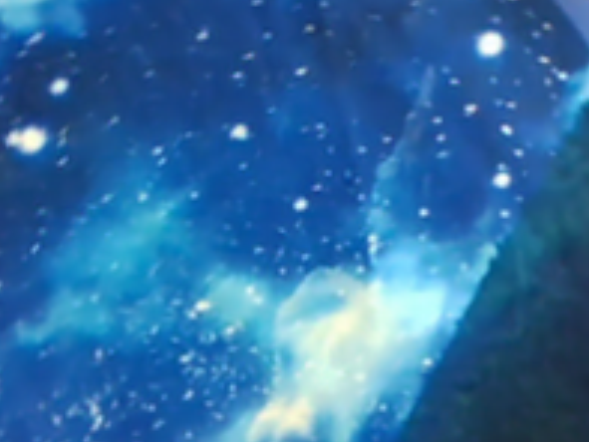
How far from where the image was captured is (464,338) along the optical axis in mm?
413

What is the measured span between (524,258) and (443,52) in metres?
0.07

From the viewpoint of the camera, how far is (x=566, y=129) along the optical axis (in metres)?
0.41

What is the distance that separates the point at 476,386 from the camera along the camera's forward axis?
0.41 metres

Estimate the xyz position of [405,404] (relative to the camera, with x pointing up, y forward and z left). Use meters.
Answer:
(-0.057, 0.414, -0.034)

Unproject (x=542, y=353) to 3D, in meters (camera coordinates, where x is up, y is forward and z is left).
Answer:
(-0.041, 0.411, -0.076)

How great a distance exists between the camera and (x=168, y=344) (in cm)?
42.1

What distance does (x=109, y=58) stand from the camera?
0.42m

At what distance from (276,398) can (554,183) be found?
109mm

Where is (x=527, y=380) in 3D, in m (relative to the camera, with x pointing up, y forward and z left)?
(-0.049, 0.411, -0.072)

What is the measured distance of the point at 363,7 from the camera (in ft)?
1.37

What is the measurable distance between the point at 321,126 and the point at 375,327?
2.53 inches

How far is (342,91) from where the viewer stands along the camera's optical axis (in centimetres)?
41.9

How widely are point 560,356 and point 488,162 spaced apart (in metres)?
0.06

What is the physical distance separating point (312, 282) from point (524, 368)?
7.1 cm

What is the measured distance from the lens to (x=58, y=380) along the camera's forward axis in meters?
0.42

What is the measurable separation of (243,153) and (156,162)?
27 millimetres

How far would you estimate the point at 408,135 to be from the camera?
1.366 ft
